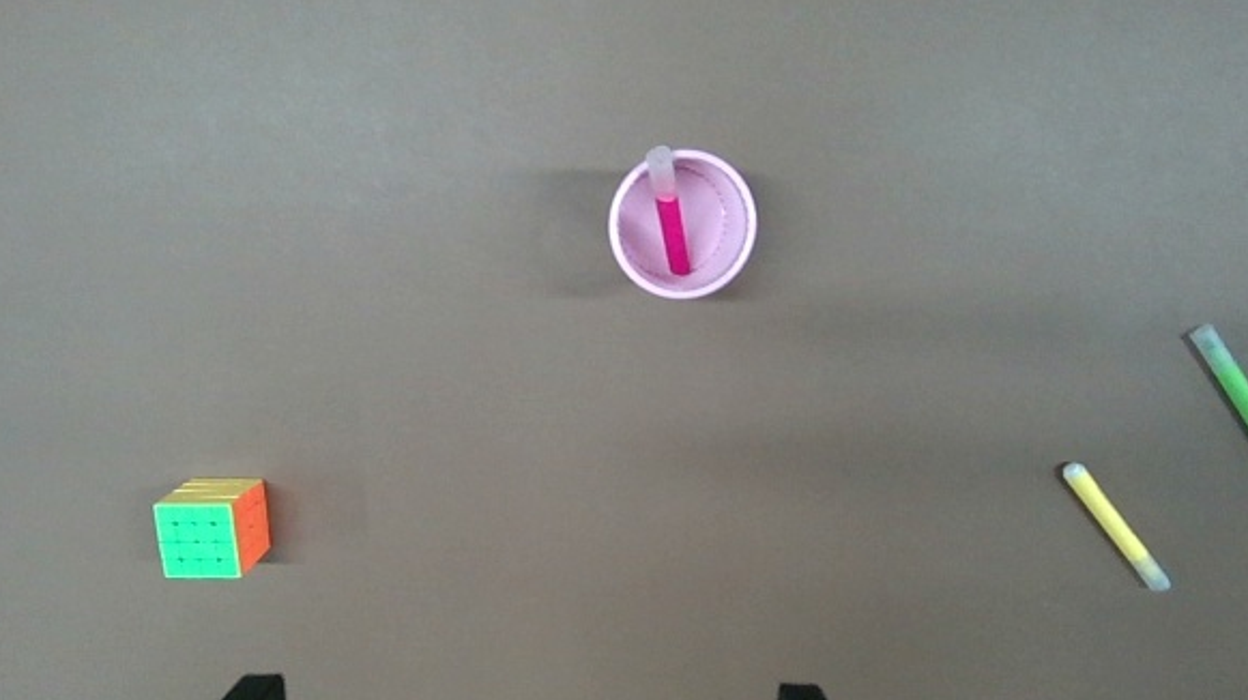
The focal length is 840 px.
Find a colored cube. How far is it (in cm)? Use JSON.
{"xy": [213, 520], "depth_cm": 60.9}
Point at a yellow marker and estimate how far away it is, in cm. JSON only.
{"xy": [1085, 488], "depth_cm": 63.2}
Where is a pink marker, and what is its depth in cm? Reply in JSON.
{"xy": [660, 159], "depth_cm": 48.9}
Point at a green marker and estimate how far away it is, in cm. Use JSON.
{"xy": [1206, 338], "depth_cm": 60.5}
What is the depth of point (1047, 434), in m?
0.634
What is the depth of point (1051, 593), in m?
0.667
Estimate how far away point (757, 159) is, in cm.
59.0
